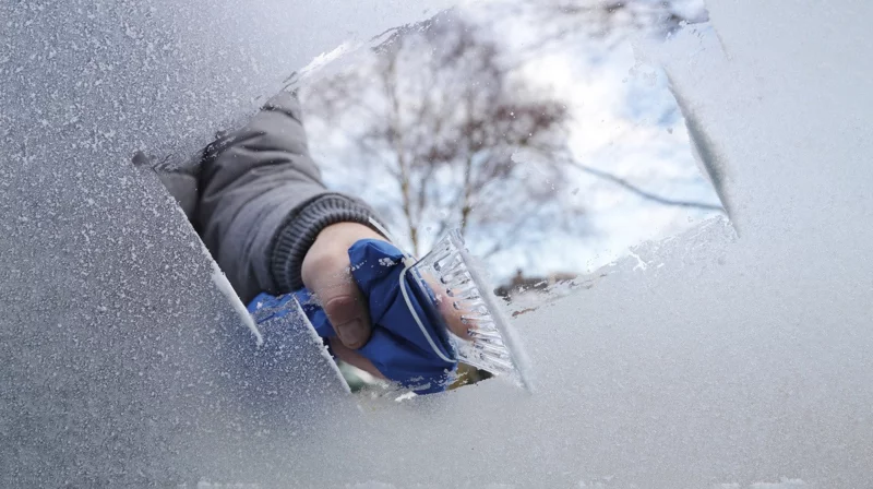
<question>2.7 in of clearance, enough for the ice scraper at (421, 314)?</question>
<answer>No.</answer>
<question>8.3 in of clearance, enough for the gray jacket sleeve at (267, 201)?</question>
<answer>Yes.</answer>
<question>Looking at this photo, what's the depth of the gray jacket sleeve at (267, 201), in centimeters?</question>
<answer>69.1</answer>
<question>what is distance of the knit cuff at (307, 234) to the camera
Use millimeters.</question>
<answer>675</answer>
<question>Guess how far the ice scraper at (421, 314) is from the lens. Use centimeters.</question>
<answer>64.8</answer>
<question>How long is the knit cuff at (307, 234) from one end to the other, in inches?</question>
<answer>3.5</answer>
